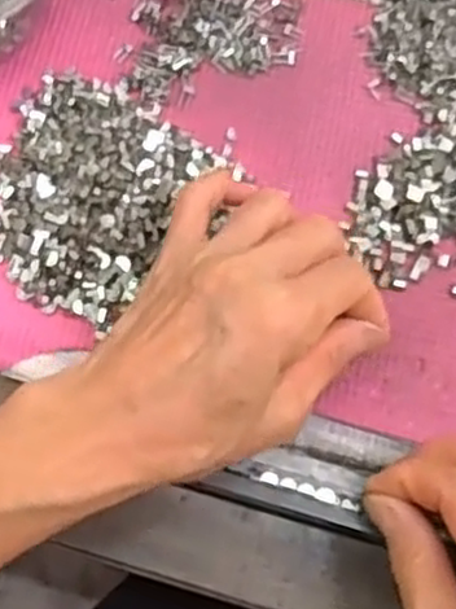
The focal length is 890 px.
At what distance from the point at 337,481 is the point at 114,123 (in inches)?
7.33

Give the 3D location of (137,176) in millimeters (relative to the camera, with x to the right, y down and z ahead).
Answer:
(-40, -57, 394)

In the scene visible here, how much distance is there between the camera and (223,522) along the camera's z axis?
373 millimetres

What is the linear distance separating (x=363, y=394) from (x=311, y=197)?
91mm

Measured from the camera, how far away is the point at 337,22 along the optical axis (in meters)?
0.431

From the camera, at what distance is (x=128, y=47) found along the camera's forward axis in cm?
42.2

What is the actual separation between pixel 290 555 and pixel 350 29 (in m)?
0.244

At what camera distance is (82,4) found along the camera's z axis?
43.1cm

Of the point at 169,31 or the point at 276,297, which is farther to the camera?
the point at 169,31

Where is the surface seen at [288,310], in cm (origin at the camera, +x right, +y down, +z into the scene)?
(2.0, 0.2, 30.7)

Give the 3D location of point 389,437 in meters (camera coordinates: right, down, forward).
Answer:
(0.066, 0.054, 0.378)

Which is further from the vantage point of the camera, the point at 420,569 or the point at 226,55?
the point at 226,55

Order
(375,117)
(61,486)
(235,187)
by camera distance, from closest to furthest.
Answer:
(61,486)
(235,187)
(375,117)

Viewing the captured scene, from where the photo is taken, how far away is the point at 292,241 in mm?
330

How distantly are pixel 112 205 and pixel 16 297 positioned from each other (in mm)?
58

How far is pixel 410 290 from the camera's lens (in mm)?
395

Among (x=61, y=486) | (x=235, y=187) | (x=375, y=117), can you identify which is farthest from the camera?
(x=375, y=117)

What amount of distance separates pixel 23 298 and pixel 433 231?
0.596ft

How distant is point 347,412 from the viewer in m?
0.379

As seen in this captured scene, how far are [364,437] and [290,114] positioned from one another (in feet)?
0.499

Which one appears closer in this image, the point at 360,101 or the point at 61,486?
the point at 61,486

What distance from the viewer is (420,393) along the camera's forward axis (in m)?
0.384

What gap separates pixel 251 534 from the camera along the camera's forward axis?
37.1 cm
